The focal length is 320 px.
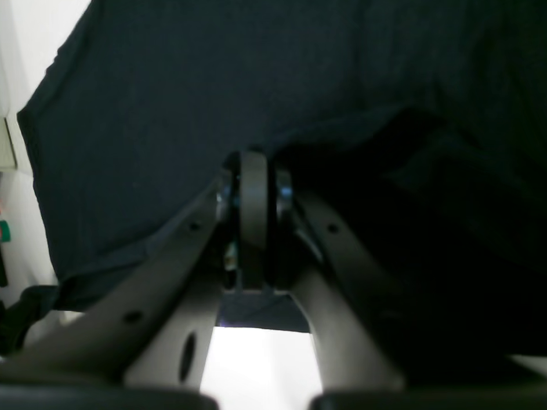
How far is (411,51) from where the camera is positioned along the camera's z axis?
156mm

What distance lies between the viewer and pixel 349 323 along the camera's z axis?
63mm

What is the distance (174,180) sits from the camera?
0.967ft

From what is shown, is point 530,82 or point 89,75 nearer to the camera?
point 530,82

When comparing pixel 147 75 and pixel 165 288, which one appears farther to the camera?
pixel 147 75

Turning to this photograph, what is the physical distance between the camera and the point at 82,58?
1.194 feet

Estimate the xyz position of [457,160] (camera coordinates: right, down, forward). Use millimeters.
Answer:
(77, -19, 136)

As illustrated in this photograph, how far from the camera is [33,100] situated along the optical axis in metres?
0.486

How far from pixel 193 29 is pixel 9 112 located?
56.8 centimetres

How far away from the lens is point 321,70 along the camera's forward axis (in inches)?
7.45

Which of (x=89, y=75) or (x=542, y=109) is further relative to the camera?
(x=89, y=75)

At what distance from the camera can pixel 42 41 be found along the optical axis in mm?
443

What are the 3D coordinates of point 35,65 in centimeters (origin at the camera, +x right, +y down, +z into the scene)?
(-36.6, -21.5, 47.2)

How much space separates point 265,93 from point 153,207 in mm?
177

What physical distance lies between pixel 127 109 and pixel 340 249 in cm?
31.3

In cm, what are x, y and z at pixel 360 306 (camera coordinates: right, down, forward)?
(1.6, 1.9, 6.1)

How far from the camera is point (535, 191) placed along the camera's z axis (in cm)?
12.4

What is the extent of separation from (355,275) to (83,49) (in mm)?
421

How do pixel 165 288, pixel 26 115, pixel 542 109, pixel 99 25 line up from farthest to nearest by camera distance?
1. pixel 26 115
2. pixel 99 25
3. pixel 542 109
4. pixel 165 288

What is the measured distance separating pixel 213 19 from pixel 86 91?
0.742 ft

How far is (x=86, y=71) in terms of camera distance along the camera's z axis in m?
0.366

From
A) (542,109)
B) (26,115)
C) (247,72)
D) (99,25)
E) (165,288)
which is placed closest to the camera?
(165,288)

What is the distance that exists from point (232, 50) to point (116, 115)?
17.8cm
